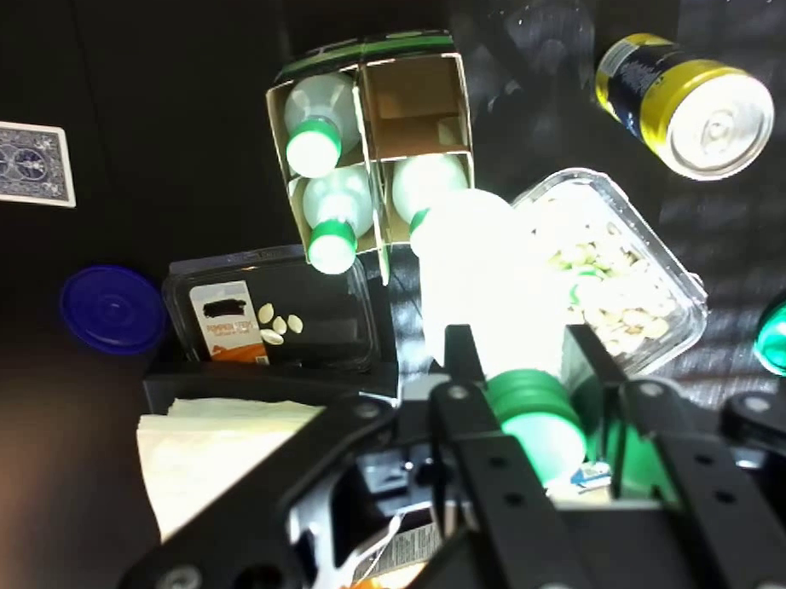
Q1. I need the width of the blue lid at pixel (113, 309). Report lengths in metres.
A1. The blue lid at pixel (113, 309): about 0.092 m.

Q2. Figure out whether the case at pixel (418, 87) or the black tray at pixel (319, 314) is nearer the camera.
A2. It looks like the case is nearer.

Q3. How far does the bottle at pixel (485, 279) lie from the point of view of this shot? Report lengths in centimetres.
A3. The bottle at pixel (485, 279) sits about 19.5 cm away.

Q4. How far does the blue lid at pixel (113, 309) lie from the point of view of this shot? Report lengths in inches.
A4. Somewhere near 21.5 in.

